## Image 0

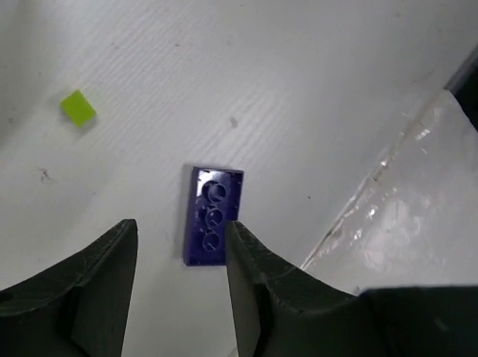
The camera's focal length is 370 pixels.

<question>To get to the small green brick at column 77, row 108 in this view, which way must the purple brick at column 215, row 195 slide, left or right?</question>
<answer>left</answer>
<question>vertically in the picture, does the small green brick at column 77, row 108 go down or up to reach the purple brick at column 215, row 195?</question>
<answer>down</answer>
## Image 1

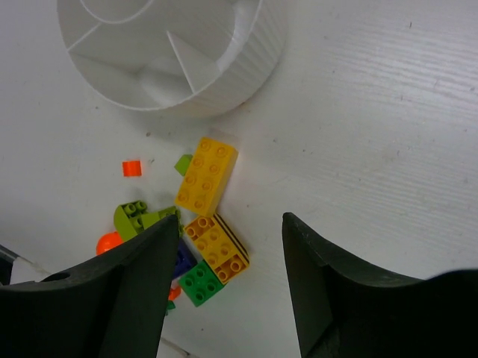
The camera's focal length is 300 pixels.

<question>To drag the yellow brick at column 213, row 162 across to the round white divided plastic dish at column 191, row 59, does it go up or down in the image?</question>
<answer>up</answer>
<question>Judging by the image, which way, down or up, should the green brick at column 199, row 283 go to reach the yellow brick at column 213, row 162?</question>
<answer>up</answer>
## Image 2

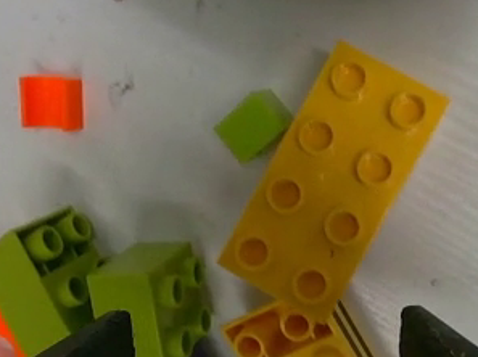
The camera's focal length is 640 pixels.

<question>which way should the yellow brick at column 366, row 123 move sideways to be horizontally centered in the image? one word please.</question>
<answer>left</answer>
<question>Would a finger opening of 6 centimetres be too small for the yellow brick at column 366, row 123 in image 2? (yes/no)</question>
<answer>no</answer>
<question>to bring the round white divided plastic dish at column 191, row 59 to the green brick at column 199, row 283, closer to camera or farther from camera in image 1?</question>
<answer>farther</answer>
